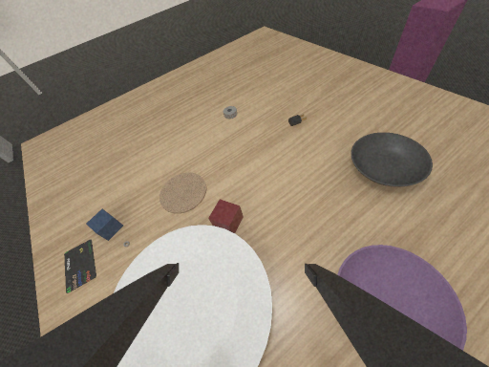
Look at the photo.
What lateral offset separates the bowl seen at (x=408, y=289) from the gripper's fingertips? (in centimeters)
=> Just about 24 centimeters to the right.
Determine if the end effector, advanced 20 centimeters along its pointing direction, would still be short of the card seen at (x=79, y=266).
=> Yep.
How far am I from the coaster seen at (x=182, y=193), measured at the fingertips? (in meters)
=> The coaster seen at (x=182, y=193) is 0.36 meters away.
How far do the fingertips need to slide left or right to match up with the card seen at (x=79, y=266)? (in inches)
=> Close to 12 inches to the left.
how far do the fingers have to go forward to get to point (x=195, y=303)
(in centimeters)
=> Around 20 centimeters forward.
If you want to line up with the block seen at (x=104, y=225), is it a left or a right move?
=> The answer is left.
